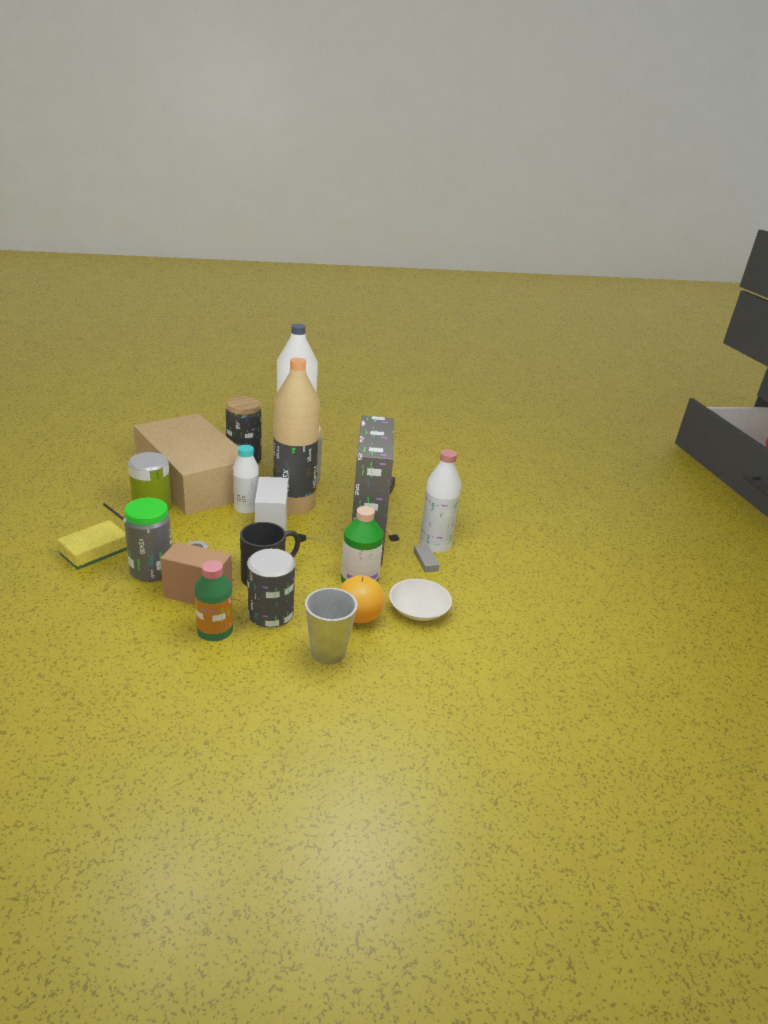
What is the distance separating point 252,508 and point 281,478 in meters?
0.094

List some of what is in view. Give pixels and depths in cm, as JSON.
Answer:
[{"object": "block", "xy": [426, 558], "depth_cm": 132.3}, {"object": "box", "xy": [192, 460], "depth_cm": 141.0}]

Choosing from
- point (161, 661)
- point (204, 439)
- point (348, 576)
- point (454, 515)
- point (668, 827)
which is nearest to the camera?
point (668, 827)

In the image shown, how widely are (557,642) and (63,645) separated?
77.6 centimetres

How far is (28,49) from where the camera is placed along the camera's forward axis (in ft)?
9.102

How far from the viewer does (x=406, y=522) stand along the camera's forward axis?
4.772 ft

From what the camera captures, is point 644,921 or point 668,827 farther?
point 668,827

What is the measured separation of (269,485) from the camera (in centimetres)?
136.6

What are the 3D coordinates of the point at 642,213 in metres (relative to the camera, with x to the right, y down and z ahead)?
(1.327, -1.533, 3.639)

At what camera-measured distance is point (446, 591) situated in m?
1.224

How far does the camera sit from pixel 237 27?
287.8 cm

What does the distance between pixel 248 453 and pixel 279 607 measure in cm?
38.1

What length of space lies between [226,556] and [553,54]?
3.096 metres

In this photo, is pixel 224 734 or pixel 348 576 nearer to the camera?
pixel 224 734

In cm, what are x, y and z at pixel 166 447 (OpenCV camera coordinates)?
(-44.4, -13.2, 144.8)

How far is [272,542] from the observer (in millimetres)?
1256

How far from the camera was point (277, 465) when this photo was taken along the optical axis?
1.399 m

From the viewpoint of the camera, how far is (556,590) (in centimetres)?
129.7
